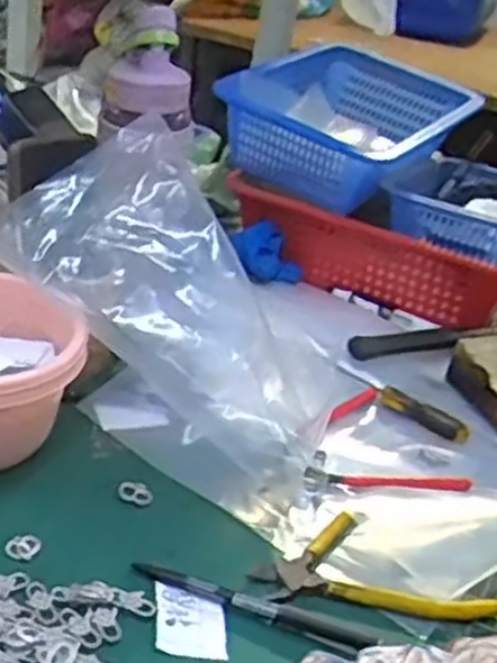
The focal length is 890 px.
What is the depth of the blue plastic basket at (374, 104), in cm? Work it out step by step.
Edges: (214, 85), (484, 103)
Physical size ≈ 28.6 cm
Size in the image = √((484 − 214)² + (103 − 85)²) = 271 px
Distance = focal length × physical size / size in the image = 890 × 28.6 / 271 = 93.9 cm
